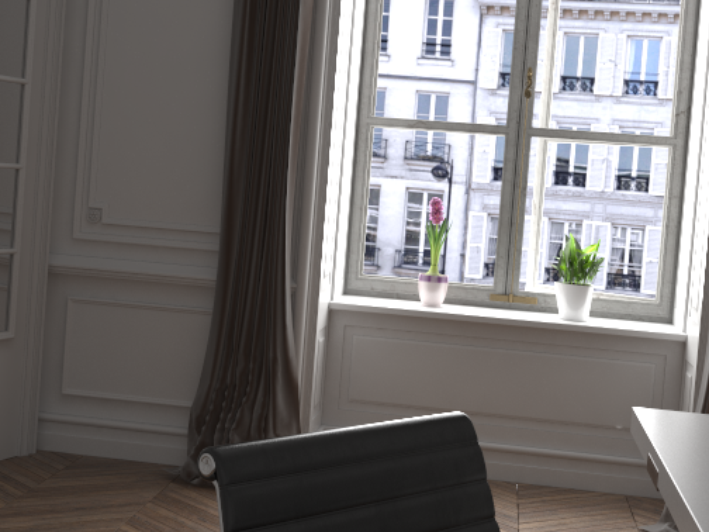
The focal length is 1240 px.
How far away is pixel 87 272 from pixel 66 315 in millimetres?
213

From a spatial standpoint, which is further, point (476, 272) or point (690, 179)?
point (476, 272)

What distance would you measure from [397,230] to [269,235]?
11.9ft

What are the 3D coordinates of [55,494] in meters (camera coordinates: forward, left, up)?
(4.51, 1.09, -0.83)

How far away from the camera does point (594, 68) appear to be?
8270mm

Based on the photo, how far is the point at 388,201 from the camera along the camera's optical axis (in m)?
8.45

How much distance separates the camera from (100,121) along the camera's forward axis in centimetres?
507

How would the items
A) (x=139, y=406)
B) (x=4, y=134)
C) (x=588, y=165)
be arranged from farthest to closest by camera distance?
1. (x=588, y=165)
2. (x=139, y=406)
3. (x=4, y=134)

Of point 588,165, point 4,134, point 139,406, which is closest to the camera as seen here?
point 4,134

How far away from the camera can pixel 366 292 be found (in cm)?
566

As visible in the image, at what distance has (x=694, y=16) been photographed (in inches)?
212

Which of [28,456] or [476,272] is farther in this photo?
[476,272]

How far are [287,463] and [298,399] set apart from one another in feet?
11.5

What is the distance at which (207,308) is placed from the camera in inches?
199

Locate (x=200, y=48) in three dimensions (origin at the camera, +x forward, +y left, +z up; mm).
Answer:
(4997, 625, 882)

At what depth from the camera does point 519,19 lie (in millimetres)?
5478

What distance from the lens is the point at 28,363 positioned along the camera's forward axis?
5002 mm

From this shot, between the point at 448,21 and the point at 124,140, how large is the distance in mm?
3813

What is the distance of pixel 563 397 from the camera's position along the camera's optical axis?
5255 millimetres

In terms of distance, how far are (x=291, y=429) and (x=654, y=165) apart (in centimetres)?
422

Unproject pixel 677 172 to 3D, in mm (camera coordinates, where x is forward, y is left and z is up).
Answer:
(5441, -1400, 408)

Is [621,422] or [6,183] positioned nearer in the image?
[6,183]

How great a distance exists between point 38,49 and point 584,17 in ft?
14.6
